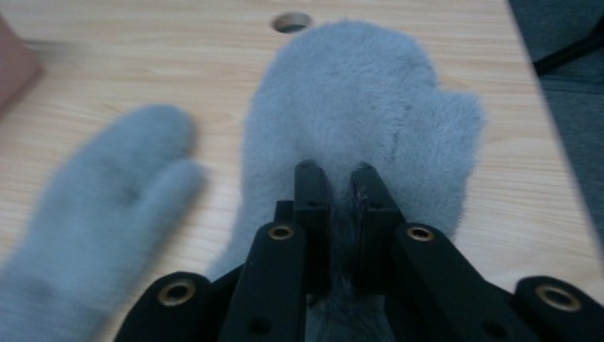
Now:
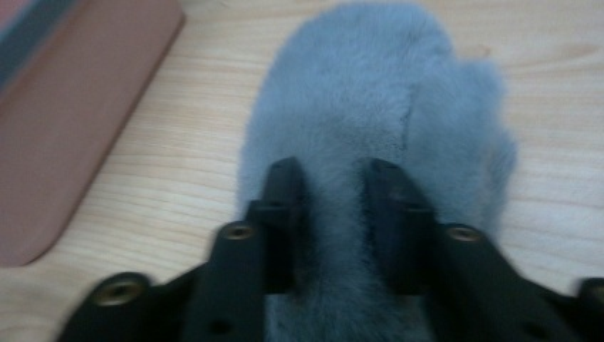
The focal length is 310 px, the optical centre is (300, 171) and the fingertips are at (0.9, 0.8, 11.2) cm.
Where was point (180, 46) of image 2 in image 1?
[31, 94]
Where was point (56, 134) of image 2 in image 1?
out of view
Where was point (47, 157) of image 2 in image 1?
out of view
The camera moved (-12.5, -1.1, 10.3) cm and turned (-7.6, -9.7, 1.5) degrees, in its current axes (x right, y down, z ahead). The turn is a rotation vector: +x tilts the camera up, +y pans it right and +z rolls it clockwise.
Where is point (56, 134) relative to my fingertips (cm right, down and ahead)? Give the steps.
Same point in image 1: out of view, so can't triangulate
Estimated depth ≈ 18.5 cm
Right of the camera ≈ -14.8 cm
Down from the camera ≈ -2.2 cm
Offset = (right, down, depth) - fingertips = (-14.8, -2.2, 18.5) - (0.9, 0.8, 11.2) = (-15.7, -3.0, 7.3) cm
Would the fingertips close on that exact spot? no
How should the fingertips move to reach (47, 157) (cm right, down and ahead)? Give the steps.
Same point in image 1: out of view, so can't triangulate
Estimated depth ≈ 18.3 cm
Right of the camera ≈ -15.1 cm
Down from the camera ≈ -0.9 cm
Offset = (right, down, depth) - fingertips = (-15.1, -0.9, 18.3) - (0.9, 0.8, 11.2) = (-16.0, -1.7, 7.1) cm
Would the fingertips close on that exact spot? no
